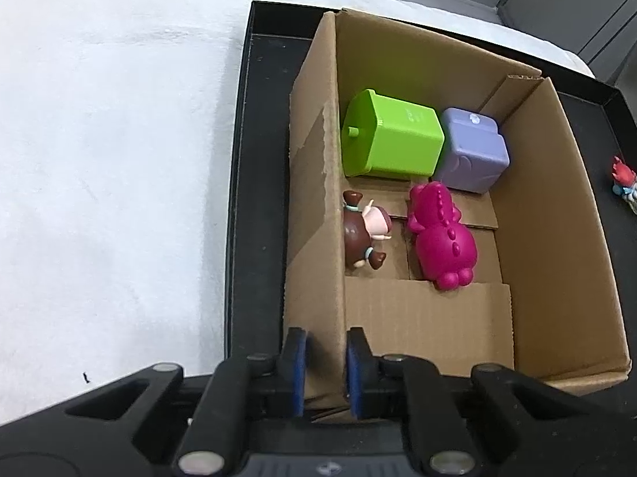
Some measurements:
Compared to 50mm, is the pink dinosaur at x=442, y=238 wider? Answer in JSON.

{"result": false}

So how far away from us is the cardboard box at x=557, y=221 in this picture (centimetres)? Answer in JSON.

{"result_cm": 24.0}

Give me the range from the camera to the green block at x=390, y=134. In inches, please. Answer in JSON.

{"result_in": 9.7}

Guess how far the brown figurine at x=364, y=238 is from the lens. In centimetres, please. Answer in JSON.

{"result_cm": 24.0}

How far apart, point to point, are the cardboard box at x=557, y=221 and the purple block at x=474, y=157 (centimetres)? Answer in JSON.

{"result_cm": 6.9}

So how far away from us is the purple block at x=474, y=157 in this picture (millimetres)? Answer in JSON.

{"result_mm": 267}

